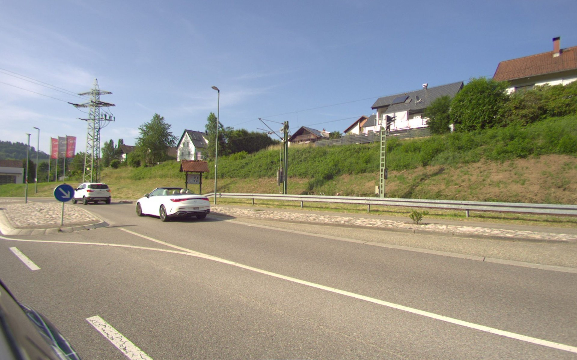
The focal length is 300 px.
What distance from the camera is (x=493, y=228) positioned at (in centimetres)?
881

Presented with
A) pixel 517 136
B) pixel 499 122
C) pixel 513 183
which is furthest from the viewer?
pixel 499 122

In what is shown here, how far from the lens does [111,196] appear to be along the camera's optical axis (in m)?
22.4

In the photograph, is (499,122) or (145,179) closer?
(499,122)

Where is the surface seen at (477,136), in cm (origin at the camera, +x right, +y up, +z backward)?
(1670, 355, -2595)

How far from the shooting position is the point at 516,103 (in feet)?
81.7

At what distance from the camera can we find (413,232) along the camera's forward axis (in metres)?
8.96

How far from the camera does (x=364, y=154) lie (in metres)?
32.3

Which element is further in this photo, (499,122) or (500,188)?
(499,122)

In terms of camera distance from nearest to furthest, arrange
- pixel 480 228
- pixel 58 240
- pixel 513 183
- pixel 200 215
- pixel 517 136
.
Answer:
1. pixel 58 240
2. pixel 480 228
3. pixel 200 215
4. pixel 513 183
5. pixel 517 136

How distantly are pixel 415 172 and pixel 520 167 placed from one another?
728 centimetres

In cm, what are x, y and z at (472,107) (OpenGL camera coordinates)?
(1682, 622, -2679)

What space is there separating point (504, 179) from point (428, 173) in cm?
548

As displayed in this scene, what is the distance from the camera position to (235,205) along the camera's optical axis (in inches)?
776

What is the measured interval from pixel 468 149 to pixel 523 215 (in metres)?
15.6

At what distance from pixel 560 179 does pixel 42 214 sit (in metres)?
27.9

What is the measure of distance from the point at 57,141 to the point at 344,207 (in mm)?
51097

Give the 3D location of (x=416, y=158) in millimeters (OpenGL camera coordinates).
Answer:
(12259, 1808, -27624)

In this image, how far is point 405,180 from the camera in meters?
25.0

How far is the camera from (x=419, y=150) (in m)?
28.6

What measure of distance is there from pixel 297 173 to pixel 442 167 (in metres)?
16.4

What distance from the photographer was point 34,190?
38261 mm

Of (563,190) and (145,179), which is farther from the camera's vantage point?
(145,179)
